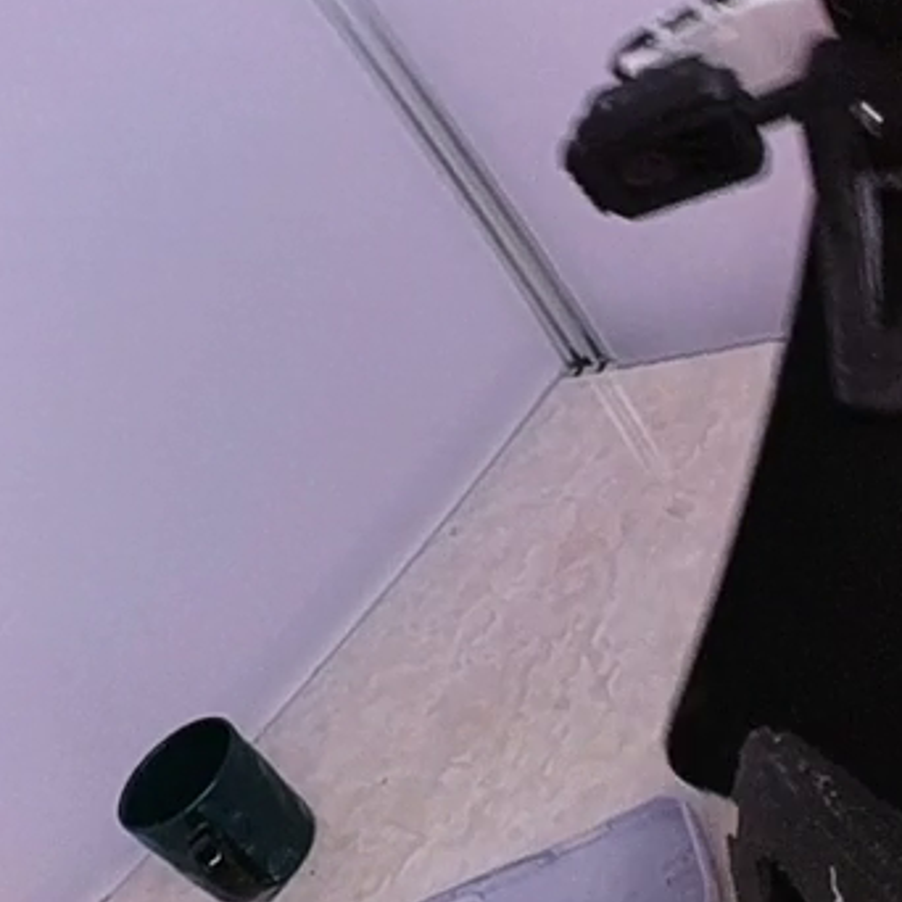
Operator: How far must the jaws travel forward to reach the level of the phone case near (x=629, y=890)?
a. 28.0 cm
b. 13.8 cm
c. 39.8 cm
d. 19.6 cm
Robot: b.
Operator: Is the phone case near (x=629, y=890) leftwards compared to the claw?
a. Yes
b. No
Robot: b.
